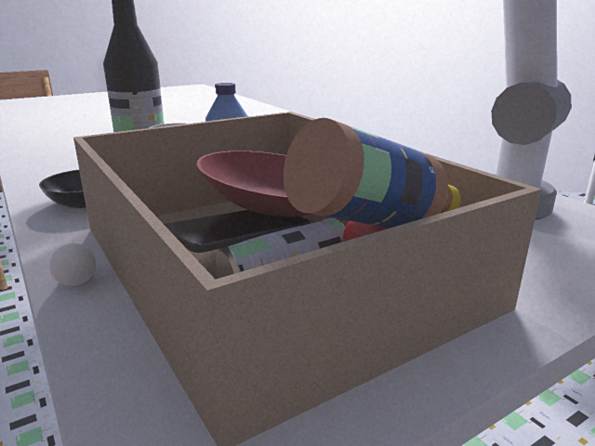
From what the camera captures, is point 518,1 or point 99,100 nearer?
point 518,1

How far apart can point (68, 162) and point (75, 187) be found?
7.56 inches

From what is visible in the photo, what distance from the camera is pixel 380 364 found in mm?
367

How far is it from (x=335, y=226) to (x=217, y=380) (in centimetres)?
24.5

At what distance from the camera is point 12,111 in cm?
133.1

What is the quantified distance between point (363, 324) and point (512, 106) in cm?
41.3

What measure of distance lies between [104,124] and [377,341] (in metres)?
1.027

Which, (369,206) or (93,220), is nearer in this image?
(369,206)

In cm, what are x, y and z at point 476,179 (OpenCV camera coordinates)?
(16.6, -4.0, 45.0)

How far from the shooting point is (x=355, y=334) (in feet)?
1.110

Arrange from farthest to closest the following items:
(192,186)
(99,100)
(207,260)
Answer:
(99,100) > (192,186) > (207,260)

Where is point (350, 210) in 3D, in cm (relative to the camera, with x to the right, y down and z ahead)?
(3.8, -0.9, 34.0)

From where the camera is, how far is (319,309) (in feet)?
1.018

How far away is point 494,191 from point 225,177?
1.000 ft

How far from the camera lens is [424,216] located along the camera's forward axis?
0.383 metres

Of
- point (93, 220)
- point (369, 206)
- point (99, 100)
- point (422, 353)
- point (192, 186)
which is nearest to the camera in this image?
point (369, 206)

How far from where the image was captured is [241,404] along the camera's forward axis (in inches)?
11.87

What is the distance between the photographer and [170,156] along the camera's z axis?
2.067 feet

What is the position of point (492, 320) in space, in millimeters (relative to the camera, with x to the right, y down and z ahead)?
(176, 88, 437)

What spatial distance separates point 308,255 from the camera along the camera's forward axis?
0.294 meters

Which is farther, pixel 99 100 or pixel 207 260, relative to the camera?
pixel 99 100

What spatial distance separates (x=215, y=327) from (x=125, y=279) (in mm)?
232

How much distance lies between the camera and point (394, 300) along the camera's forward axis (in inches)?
13.76
